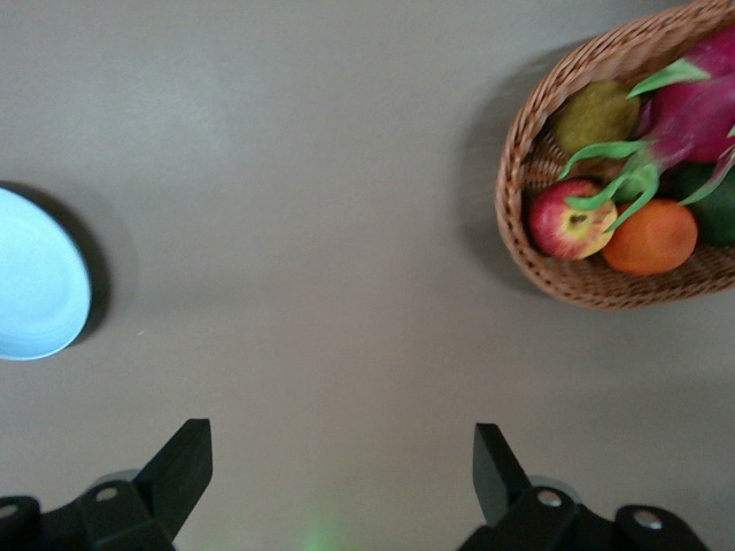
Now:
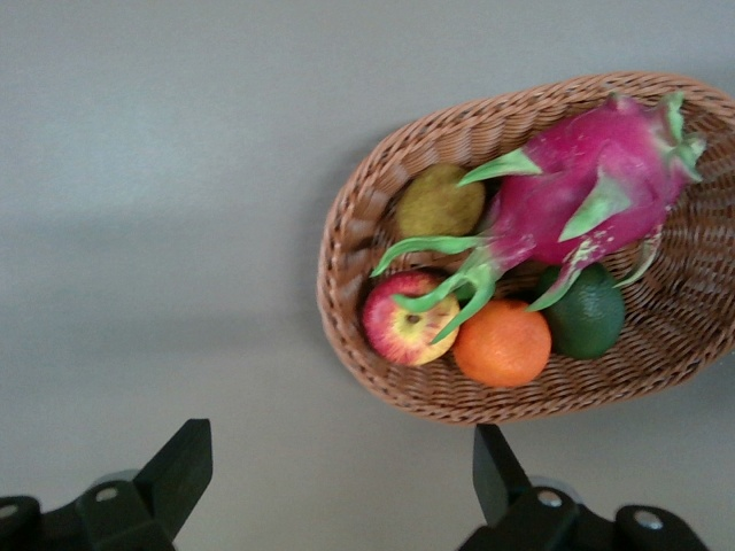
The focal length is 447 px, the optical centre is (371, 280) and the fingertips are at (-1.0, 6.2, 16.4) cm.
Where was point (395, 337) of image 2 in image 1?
[563, 235]
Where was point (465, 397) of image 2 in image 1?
[612, 287]
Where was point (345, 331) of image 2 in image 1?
[518, 233]
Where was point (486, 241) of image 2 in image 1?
[649, 145]
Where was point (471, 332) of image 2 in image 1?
[627, 227]
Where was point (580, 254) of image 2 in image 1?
out of view
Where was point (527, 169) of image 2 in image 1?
[696, 75]
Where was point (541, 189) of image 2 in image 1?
[708, 93]
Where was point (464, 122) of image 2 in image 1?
[631, 40]
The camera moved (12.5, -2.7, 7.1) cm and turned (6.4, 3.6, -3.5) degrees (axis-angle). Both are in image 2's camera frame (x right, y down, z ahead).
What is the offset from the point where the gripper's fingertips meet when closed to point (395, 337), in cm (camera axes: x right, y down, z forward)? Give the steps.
Match in image 1: (563, 235)
Lens distortion: small
Corrected for the turn = (563, 235) rotated by (-6.4, -3.6, 3.5) degrees = (531, 296)
Disparity in x = 531 - 395 = 136 px
Pixels from centre = 531 - 371 = 160 px
Depth = (focal length * move right - pixels from centre * move ahead) / disparity = (447 * 12.5 - 160 * 7.1) / 136 = (5587.5 - 1136) / 136 = 4451.5 / 136 = 32.7 cm
Right of the camera = (x - centre x) * depth / focal length = (395 - 371) * 32.7 / 447 = 1.8 cm
Down from the camera = (y - centre y) * depth / focal length = (337 - 280) * 32.7 / 447 = 4.2 cm
Offset = (right, down, depth) - fingertips = (1.8, 4.2, 32.7) - (-1.0, 6.2, 16.4) = (2.8, -2.0, 16.3) cm
Between the fingers? no
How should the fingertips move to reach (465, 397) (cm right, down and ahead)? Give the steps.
Match in image 1: (612, 287)
Lens distortion: small
Corrected for the turn = (612, 287) rotated by (-6.4, -3.6, 3.5) degrees = (577, 350)
Disparity in x = 577 - 465 = 112 px
Pixels from centre = 577 - 371 = 206 px
Depth = (focal length * move right - pixels from centre * move ahead) / disparity = (447 * 12.5 - 206 * 7.1) / 112 = (5587.5 - 1462.6) / 112 = 4124.9 / 112 = 36.8 cm
Right of the camera = (x - centre x) * depth / focal length = (465 - 371) * 36.8 / 447 = 7.7 cm
Down from the camera = (y - centre y) * depth / focal length = (397 - 280) * 36.8 / 447 = 9.6 cm
Offset = (right, down, depth) - fingertips = (7.7, 9.6, 36.8) - (-1.0, 6.2, 16.4) = (8.7, 3.4, 20.4) cm
Between the fingers? no
